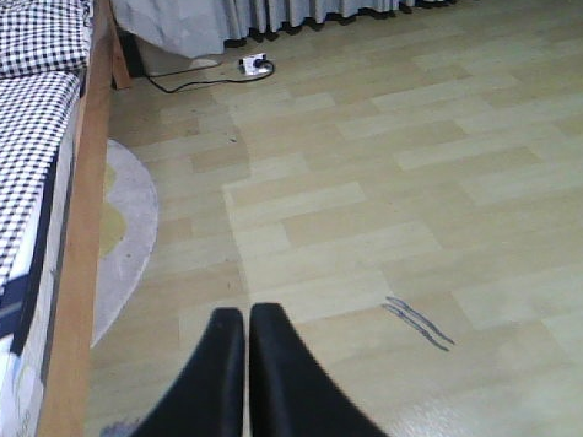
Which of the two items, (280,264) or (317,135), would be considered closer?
(280,264)

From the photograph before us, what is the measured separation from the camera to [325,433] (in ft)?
0.249

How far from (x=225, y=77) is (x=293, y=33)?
0.513m

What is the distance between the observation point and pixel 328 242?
1486 mm

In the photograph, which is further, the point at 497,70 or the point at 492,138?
the point at 497,70

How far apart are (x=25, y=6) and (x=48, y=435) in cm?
124.8

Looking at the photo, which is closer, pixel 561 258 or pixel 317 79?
pixel 561 258

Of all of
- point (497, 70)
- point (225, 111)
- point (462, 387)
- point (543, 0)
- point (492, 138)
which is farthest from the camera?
point (543, 0)

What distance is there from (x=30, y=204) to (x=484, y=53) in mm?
2041

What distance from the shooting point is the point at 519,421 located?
1.097 m

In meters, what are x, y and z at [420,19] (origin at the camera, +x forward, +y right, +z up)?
(2.777, 0.579, 0.901)

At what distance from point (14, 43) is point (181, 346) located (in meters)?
0.831

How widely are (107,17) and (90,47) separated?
0.799 meters

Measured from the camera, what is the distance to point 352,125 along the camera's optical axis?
1.915 m

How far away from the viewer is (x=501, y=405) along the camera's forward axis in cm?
112.0

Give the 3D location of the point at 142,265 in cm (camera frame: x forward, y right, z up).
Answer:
(146.4, -36.1, -11.6)

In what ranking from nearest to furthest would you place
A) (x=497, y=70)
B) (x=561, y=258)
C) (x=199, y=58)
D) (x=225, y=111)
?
1. (x=561, y=258)
2. (x=225, y=111)
3. (x=497, y=70)
4. (x=199, y=58)

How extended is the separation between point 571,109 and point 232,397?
2.006 meters

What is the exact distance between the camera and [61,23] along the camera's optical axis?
4.919 feet

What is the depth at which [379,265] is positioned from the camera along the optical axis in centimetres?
141.2

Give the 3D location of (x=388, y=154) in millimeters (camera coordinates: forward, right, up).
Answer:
(1769, 278, 186)

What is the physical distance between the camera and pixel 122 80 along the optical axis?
249.8 cm

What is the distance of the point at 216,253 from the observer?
149.4cm
